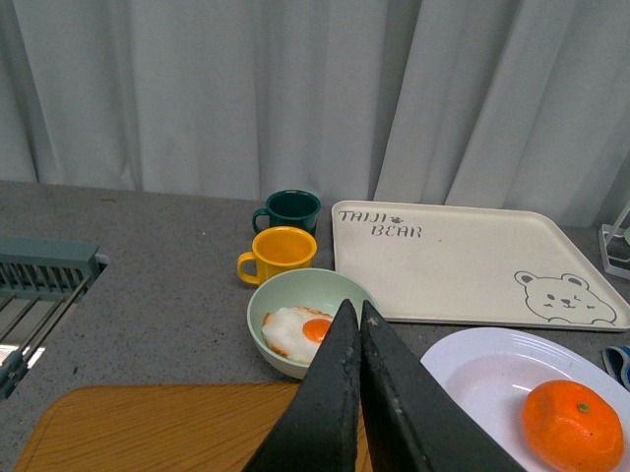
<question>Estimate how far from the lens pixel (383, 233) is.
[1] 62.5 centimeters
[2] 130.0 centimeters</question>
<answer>[1] 62.5 centimeters</answer>
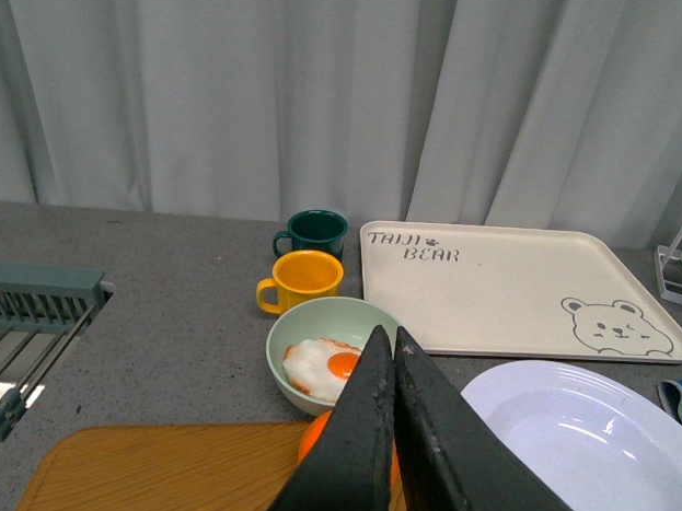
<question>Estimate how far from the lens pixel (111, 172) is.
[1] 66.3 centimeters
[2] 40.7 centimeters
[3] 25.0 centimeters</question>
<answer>[1] 66.3 centimeters</answer>
